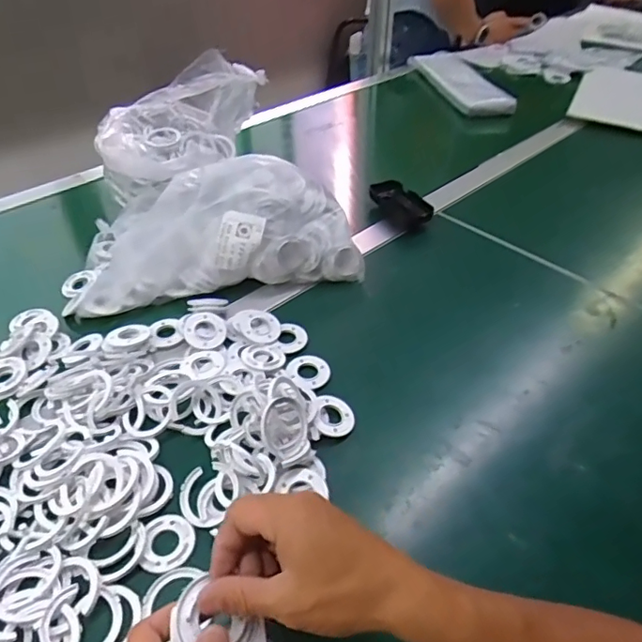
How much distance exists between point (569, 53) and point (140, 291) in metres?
1.375

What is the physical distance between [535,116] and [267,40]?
3.952 feet

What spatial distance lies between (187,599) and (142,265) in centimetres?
40.1

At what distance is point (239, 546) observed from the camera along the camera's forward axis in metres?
0.332

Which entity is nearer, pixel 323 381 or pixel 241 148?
pixel 323 381

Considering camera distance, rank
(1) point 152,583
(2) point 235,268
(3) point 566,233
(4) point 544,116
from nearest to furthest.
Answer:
(1) point 152,583
(2) point 235,268
(3) point 566,233
(4) point 544,116

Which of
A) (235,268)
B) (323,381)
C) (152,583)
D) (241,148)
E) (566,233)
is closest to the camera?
(152,583)

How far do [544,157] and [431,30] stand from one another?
496mm

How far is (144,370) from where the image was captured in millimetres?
532

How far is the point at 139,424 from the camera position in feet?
1.582

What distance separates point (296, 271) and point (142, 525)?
0.331 meters

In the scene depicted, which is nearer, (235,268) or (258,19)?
(235,268)

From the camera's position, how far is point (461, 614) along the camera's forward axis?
30.0 cm

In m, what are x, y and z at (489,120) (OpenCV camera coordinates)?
(0.367, -0.437, 1.150)

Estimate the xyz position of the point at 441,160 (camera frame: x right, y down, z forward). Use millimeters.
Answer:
(336, -446, 1472)

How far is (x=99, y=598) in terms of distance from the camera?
375 millimetres

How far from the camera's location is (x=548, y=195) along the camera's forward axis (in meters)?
1.204

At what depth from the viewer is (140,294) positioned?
24.07 inches

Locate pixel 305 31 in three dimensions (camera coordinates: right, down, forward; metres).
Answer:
(-0.062, -1.151, 2.097)

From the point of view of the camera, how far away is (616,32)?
1.552 meters

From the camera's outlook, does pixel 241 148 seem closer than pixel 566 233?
No

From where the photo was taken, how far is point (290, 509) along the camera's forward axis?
31.9 centimetres

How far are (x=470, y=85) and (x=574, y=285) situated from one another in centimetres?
71.7
